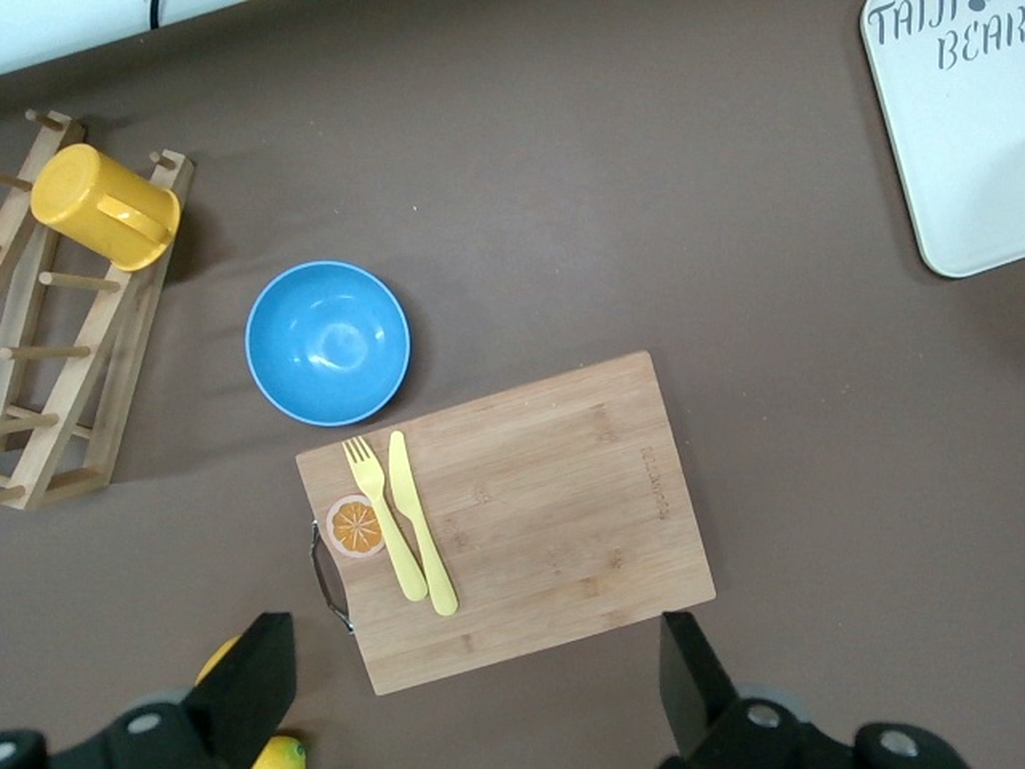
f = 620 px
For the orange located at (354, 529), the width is four centimetres.
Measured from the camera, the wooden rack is fifty-one centimetres away.
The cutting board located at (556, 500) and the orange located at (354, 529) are eighteen centimetres apart.
